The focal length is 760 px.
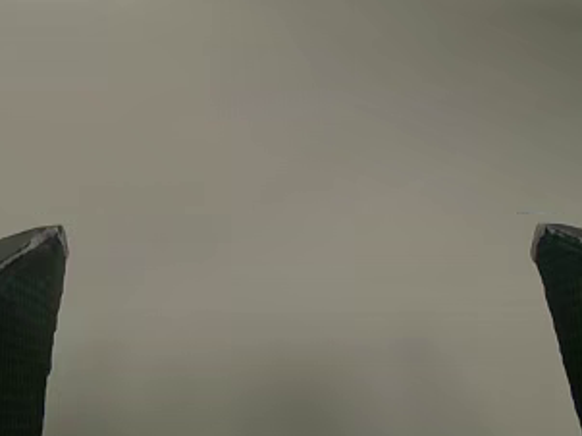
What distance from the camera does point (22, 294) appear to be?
0.274ft

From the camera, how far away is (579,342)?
9.4 centimetres

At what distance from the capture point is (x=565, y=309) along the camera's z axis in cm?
9.8

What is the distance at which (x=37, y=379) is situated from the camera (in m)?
0.09

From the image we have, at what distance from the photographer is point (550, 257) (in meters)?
0.10

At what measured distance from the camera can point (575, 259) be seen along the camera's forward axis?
0.09m

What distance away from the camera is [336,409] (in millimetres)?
130
